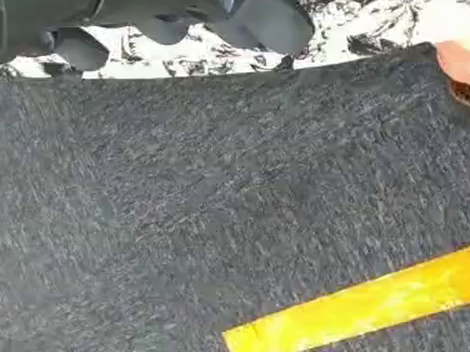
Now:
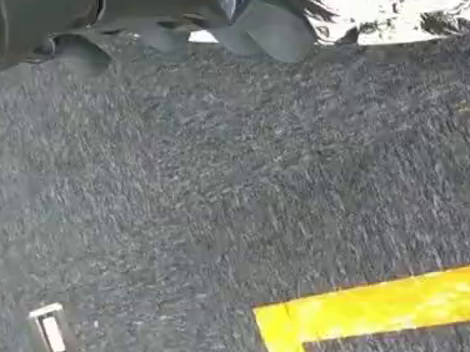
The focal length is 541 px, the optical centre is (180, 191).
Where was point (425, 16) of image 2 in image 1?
[351, 39]
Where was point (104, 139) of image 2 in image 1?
[57, 182]
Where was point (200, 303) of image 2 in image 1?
[169, 334]
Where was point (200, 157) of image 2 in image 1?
[154, 190]
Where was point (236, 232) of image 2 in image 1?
[197, 259]
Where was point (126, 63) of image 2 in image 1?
[73, 104]
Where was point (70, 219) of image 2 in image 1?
[30, 265]
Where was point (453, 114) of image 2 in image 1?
[385, 125]
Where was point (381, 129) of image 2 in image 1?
[323, 145]
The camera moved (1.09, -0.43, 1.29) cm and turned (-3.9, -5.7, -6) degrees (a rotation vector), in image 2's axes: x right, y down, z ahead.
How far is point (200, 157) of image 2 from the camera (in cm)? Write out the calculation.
Match in image 1: (154, 190)
Lens distortion: small
Without the rotation = (154, 190) rotated by (3.9, 5.7, 6) degrees = (210, 153)
Shift in x = 210 - 200 = 10 px
Pixels from centre = 210 - 180 = 30 px
Depth = (focal length * move right - pixels from centre * move ahead) / shift = (541 * 1.09 - 30 * 1.29) / 10 = (589.69 - 38.7) / 10 = 550.99 / 10 = 55.1 cm
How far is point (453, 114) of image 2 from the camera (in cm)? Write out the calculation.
Match in image 1: (385, 125)
Lens distortion: small
Without the rotation = (385, 125) rotated by (3.9, 5.7, 6) degrees = (460, 109)
Shift in x = 460 - 453 = 7 px, too small to triangulate
Depth ≈ 42.5 cm
